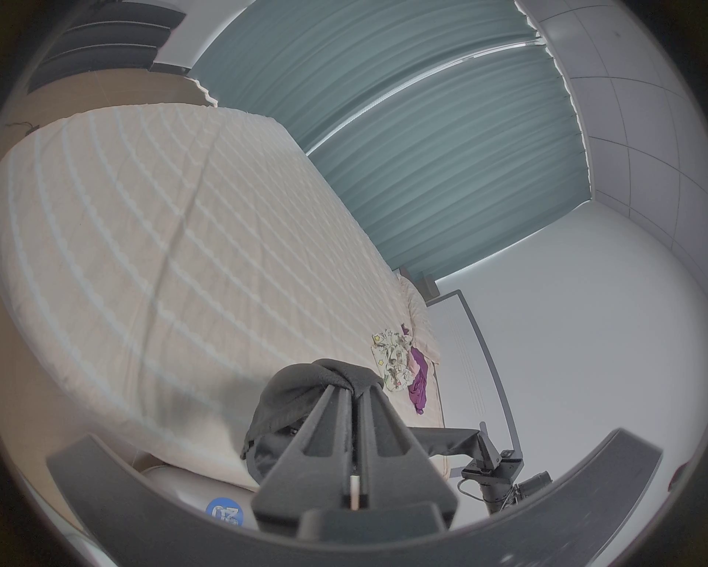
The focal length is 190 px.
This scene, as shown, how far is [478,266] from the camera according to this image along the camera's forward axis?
178.3cm

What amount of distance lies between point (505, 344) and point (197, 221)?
1734 mm

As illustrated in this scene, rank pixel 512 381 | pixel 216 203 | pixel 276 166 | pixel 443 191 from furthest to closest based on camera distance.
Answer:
1. pixel 443 191
2. pixel 512 381
3. pixel 276 166
4. pixel 216 203

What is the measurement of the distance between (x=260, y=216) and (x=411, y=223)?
4.871 ft

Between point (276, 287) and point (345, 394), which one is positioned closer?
point (345, 394)

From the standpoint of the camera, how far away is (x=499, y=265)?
1611 millimetres

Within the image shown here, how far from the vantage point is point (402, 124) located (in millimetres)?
1189

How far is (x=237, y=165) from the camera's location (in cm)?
50.5

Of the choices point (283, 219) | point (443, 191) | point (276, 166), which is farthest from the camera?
point (443, 191)

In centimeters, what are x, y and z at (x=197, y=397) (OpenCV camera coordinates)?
(-23.4, 17.1, 21.1)

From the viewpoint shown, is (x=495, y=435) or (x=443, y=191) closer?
(x=495, y=435)

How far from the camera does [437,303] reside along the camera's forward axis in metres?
1.78

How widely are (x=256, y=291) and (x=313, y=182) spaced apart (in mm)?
833

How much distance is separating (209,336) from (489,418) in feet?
4.65

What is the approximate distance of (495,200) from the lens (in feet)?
4.75

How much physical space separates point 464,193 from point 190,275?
6.267 ft

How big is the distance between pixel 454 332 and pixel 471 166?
140.9 cm

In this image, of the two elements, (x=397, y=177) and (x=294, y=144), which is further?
(x=397, y=177)

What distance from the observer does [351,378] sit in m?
0.09

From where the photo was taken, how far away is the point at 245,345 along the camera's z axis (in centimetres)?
32.7

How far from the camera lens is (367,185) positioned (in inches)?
60.04

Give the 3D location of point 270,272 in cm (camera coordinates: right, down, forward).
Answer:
(-21.3, -2.8, 46.6)

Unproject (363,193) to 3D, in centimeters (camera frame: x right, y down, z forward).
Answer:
(8.8, -78.1, 157.5)
